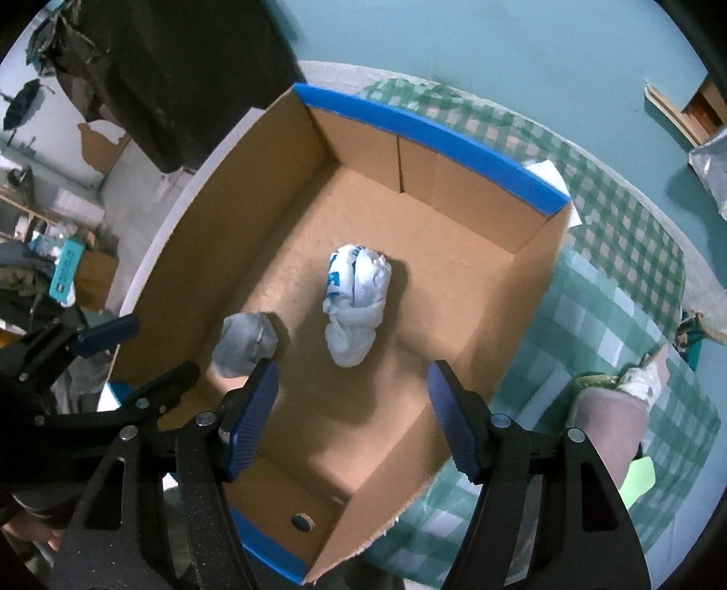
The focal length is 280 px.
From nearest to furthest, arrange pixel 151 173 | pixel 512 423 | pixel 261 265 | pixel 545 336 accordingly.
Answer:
pixel 512 423 → pixel 545 336 → pixel 261 265 → pixel 151 173

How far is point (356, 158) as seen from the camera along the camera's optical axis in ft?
0.817

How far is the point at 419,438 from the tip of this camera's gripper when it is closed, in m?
0.091

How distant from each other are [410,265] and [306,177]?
0.466ft

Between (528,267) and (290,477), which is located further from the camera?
(290,477)

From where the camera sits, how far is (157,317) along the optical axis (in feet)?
0.640

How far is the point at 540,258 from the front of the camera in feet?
0.469

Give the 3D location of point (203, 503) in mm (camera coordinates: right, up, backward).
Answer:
(-35, -50, -45)

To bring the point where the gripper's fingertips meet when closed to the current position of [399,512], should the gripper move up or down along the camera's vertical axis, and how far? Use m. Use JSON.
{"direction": "down", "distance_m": 0.075}

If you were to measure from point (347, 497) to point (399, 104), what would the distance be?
0.872 m

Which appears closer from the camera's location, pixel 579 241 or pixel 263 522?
pixel 263 522

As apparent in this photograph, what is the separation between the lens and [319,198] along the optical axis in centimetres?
27.7

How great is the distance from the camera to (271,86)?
28.24 inches

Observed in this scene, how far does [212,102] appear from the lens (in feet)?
1.915

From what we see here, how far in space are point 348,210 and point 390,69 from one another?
0.702 meters

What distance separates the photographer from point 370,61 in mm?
629

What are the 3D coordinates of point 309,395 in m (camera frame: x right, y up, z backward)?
(-0.039, -0.092, -0.242)

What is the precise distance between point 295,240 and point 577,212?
68.4 centimetres

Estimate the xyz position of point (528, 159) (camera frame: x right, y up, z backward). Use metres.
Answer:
(0.458, 0.350, -0.560)

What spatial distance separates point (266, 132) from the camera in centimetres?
19.3

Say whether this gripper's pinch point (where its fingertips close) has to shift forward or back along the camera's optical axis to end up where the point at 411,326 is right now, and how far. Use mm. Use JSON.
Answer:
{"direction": "forward", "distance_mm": 107}

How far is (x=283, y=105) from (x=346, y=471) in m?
0.324

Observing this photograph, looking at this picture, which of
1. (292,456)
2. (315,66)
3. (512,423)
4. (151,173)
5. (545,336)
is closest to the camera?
(512,423)

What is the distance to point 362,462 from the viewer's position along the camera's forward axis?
221 millimetres

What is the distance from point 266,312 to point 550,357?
274mm

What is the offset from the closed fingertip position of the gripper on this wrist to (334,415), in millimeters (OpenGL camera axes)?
(-17, -73, -105)
